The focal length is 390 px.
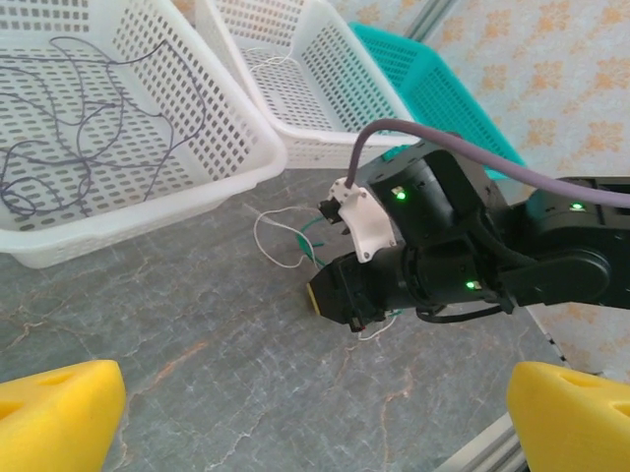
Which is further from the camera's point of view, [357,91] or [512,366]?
[357,91]

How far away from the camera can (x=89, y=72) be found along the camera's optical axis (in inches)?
17.64

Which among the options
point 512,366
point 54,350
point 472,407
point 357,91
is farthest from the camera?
point 357,91

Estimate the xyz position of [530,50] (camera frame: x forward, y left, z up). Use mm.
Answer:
(676, -388, 329)

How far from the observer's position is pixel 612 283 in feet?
0.729

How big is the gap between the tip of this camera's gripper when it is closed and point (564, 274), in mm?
195

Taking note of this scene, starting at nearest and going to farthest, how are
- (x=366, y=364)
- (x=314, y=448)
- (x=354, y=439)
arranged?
(x=314, y=448), (x=354, y=439), (x=366, y=364)

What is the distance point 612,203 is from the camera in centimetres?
20.8

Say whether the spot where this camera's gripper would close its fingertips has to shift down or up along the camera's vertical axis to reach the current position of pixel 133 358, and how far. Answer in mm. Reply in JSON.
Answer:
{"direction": "down", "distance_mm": 64}

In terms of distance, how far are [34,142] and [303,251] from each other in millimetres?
295

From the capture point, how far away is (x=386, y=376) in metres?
0.425

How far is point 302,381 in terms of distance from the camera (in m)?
0.374

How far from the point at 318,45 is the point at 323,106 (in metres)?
0.116

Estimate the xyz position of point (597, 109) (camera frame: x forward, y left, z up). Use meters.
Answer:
(0.610, -0.457, 0.203)

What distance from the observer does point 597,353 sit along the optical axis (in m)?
0.645

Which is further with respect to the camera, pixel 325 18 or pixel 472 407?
pixel 325 18

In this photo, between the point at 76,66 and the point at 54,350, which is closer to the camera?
the point at 54,350

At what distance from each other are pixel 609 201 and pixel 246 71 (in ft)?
1.177

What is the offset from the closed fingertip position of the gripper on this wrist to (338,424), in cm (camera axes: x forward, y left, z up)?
(27.4, -2.5, -14.4)

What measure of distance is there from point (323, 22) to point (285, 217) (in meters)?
0.396

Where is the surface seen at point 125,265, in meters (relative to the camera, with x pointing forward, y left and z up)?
(0.352, 0.168, -0.026)

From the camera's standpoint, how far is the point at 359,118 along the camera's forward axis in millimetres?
617

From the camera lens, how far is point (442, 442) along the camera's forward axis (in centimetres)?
41.2

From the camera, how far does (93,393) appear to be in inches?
3.28

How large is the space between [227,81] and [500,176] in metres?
0.457

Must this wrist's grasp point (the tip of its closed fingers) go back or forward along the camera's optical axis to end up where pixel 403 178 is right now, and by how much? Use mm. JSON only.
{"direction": "forward", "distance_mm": 160}

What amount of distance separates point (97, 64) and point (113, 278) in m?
0.286
